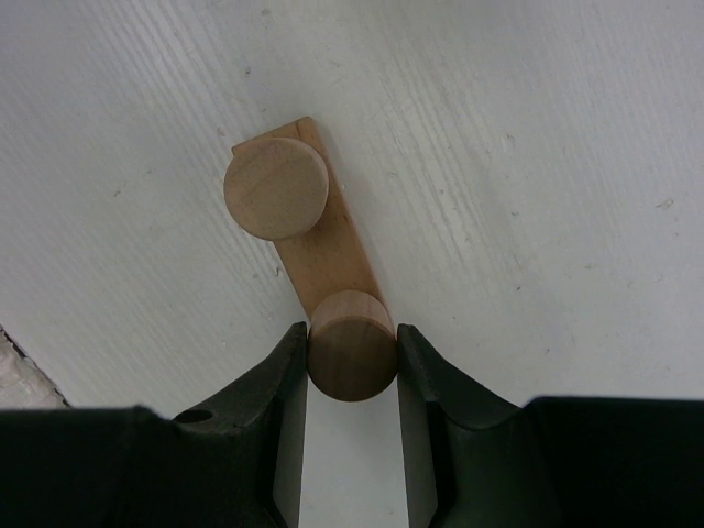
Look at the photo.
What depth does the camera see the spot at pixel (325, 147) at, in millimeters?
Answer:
Close to 159 mm.
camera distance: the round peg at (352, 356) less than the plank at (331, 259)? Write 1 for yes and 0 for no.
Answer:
1
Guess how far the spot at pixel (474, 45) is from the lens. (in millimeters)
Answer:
Close to 152 mm.
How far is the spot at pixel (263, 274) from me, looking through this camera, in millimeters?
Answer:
I'd say 174 mm.
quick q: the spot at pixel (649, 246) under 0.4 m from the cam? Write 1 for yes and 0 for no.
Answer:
1
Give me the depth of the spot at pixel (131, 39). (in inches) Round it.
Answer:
Looks like 6 in.
